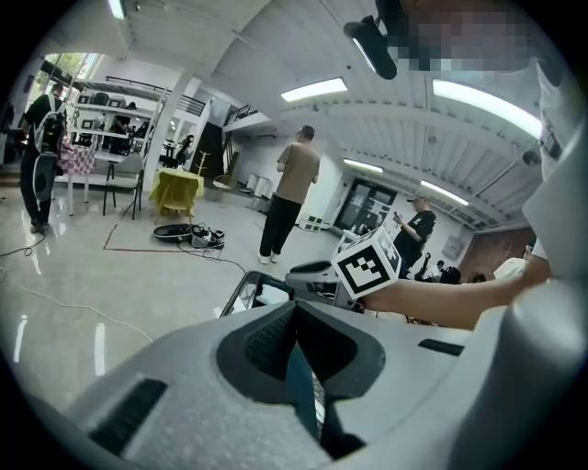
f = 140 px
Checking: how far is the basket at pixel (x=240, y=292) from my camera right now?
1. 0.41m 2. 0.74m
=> 1
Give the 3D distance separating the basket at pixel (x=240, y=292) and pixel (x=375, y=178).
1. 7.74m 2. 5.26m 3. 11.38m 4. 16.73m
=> 2
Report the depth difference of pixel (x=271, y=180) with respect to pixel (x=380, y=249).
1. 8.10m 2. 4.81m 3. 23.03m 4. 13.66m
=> 2
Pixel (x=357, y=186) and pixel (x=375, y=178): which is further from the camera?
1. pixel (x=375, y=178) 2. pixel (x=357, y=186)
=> 2
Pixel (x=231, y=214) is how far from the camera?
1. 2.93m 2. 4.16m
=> 1
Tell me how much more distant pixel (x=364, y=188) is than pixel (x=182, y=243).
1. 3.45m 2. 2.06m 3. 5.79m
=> 1
